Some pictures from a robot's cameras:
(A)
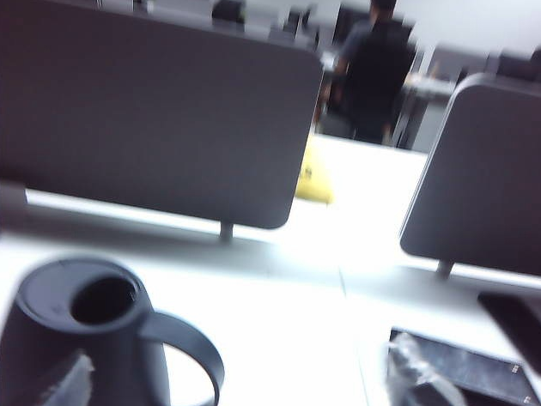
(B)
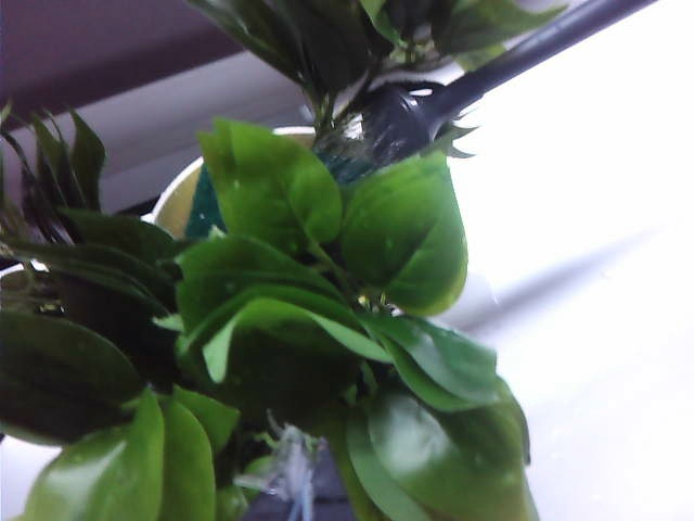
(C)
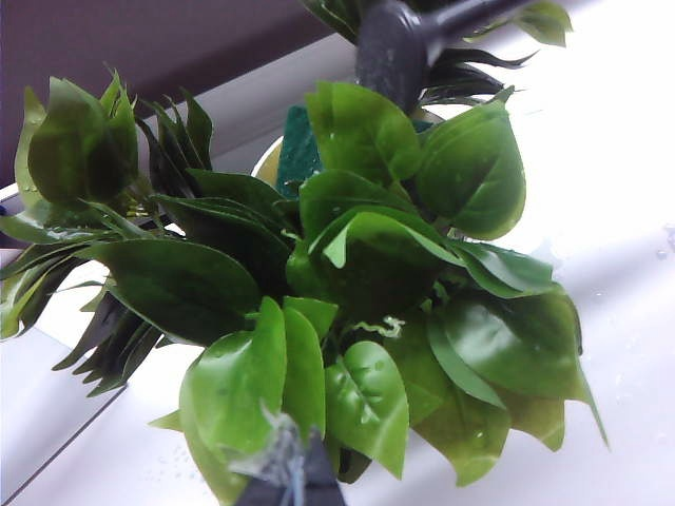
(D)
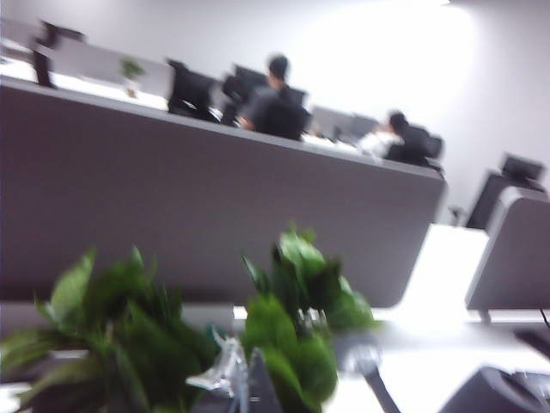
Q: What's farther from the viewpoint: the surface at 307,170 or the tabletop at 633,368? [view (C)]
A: the tabletop at 633,368
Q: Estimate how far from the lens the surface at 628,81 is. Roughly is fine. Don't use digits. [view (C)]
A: forty-eight centimetres
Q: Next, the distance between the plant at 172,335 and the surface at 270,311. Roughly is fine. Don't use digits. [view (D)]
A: eight centimetres
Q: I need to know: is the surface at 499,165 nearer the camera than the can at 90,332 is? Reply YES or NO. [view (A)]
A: NO
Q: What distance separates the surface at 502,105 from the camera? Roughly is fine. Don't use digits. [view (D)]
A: four hundred sixteen centimetres
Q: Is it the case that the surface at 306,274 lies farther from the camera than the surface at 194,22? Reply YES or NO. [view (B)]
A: NO
